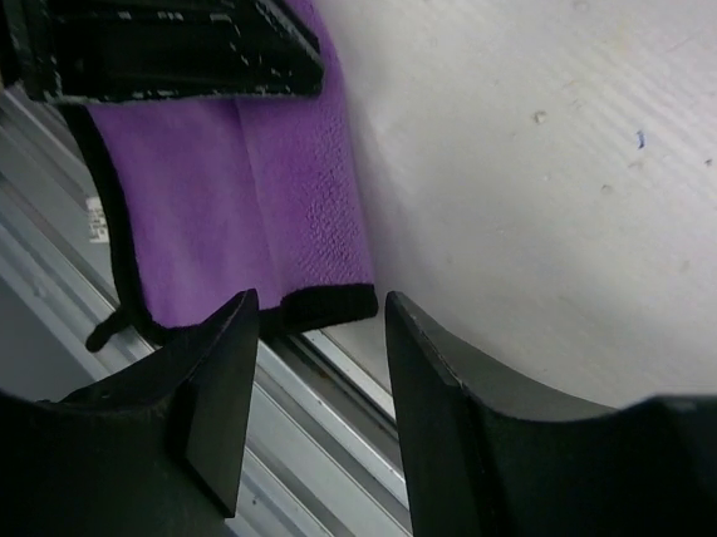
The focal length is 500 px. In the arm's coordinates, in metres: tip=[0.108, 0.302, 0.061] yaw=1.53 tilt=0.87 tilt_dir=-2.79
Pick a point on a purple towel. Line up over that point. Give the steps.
Purple towel: at (241, 188)
Spot straight below the gripper: (346, 290)
Gap right in the image ≈ -0.045 m
Gap up in the image ≈ 0.034 m
Image right, in the arm's axes = (cos(yaw), sin(yaw)) = (cos(1.53), sin(1.53)) = (0.041, 0.999)
Image up, in the arm's axes = (-sin(yaw), cos(yaw)) = (-0.999, 0.041)
Move = gap right * image right + gap up * image up = -0.045 * (0.041, 0.999) + 0.034 * (-0.999, 0.041) = (-0.036, -0.044) m
Target = tip + move = (0.108, 0.302) + (-0.036, -0.044) = (0.072, 0.258) m
Distance to move = sqrt((-0.036)^2 + (-0.044)^2) = 0.057 m
Already lined up (within 0.02 m)? 0.057 >= 0.02, so no
